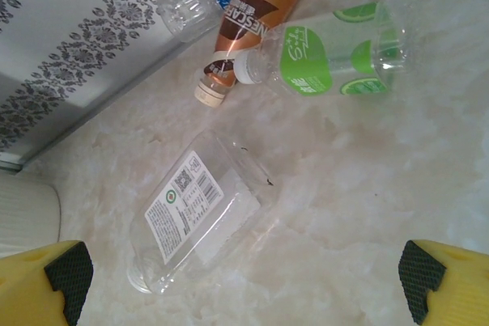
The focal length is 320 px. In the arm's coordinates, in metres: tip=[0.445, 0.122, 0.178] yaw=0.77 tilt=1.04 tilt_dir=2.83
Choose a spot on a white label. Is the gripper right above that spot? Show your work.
White label: at (192, 213)
Where the gripper would land: (398, 265)
Offset right in the picture ~ -0.145 m
Offset up in the picture ~ 0.043 m
Picture right, in the arm's axes = (cos(yaw), sin(yaw)) = (cos(0.77), sin(0.77)) = (0.718, 0.696)
Picture up, in the arm's axes = (-sin(yaw), cos(yaw)) = (-0.696, 0.718)
Move = offset right * picture right + offset up * picture up = -0.145 * (0.718, 0.696) + 0.043 * (-0.696, 0.718) = (-0.134, -0.070) m
Goal = tip + move = (0.445, 0.122) + (-0.134, -0.070) = (0.311, 0.052) m
Distance to move = sqrt((-0.134)**2 + (-0.070)**2) = 0.151 m
Lined up (within 0.02 m)? 0.151 >= 0.02, so no
